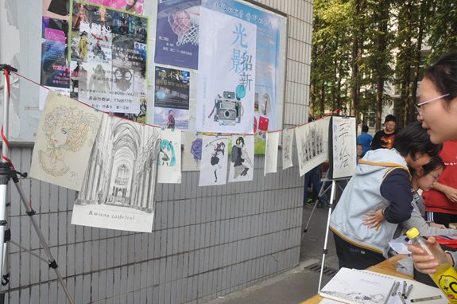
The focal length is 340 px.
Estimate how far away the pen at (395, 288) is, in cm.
173.3
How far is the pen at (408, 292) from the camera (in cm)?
171.4
